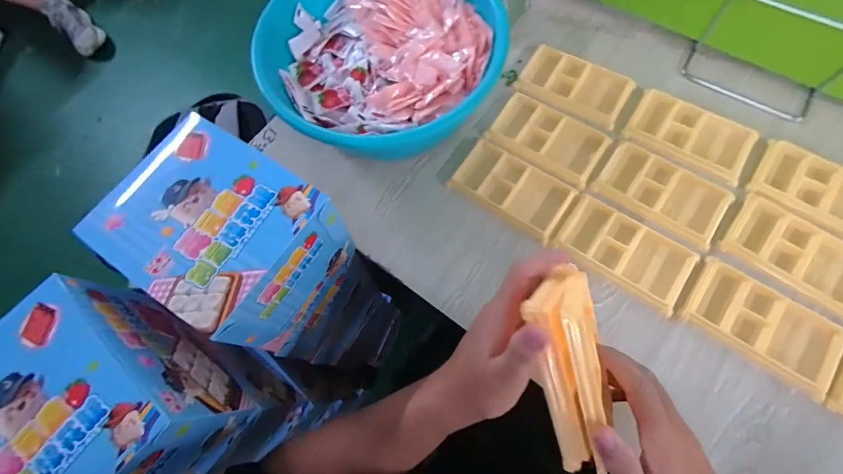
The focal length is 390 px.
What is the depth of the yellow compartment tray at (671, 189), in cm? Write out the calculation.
Endpoints: (606, 162), (720, 223)
Real size: about 15.2 cm
Apparent size = sqrt((720 - 606)^2 + (223 - 162)^2) = 129 px
Distance from the camera = focal length * real size / apparent size = 390 * 15.2 / 129 = 46.0 cm
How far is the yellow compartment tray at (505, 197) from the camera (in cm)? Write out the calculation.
Endpoints: (465, 158), (561, 218)
Real size: about 13.8 cm
Apparent size = sqrt((561 - 465)^2 + (218 - 158)^2) = 113 px
Distance from the camera = focal length * real size / apparent size = 390 * 13.8 / 113 = 47.6 cm
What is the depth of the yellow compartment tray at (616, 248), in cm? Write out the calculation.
Endpoints: (569, 214), (684, 286)
Real size: about 14.8 cm
Apparent size = sqrt((684 - 569)^2 + (286 - 214)^2) = 136 px
Distance from the camera = focal length * real size / apparent size = 390 * 14.8 / 136 = 42.4 cm
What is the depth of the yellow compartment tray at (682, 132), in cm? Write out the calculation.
Endpoints: (635, 108), (747, 160)
Real size: about 15.2 cm
Apparent size = sqrt((747 - 635)^2 + (160 - 108)^2) = 123 px
Distance from the camera = focal length * real size / apparent size = 390 * 15.2 / 123 = 48.2 cm
